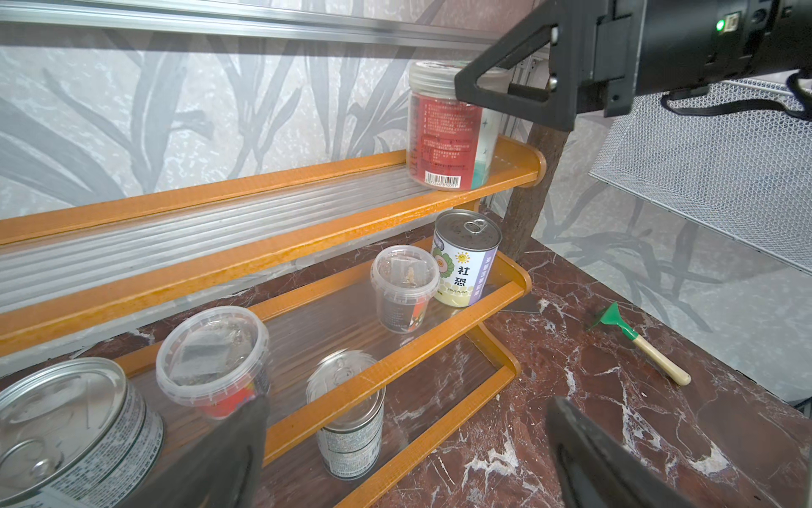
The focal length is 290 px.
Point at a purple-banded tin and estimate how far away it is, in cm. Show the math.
Location: (466, 233)
Endpoints: (444, 303), (474, 212)
Size in pixels = sqrt((474 - 444)^2 + (303 - 212)^2) = 96 px
Physical size ≈ 10.9 cm
Depth = focal length * physical size / size in pixels = 290 * 10.9 / 96 = 32.9 cm
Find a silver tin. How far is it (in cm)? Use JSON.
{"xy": [80, 427], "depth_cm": 16.5}
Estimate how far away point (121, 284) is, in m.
0.14
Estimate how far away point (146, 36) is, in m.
0.33
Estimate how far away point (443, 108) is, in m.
0.22
